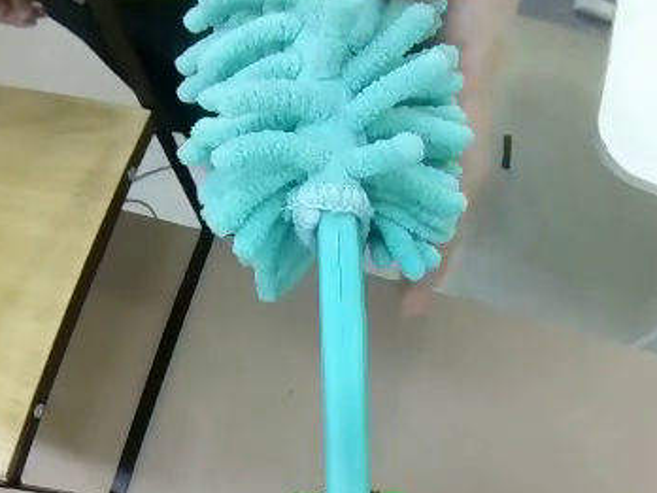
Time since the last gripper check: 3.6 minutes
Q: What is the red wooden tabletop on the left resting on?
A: The wooden top is a light tan rather than red, and it rests on a dark frame.
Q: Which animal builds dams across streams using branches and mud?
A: The beaver
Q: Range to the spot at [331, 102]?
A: 15.1 cm.
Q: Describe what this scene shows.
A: A turquoise duster with a fluffy head and a straight handle fills the middle of the view. A light wooden surface with a dark frame is on the left, and a rounded white object is at the upper right. The floor below is a plain beige and grey.
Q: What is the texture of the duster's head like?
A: It is fuzzy and covered in soft, finger-like strands.
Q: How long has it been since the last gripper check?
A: It has been 3.6 minutes since the last gripper check.
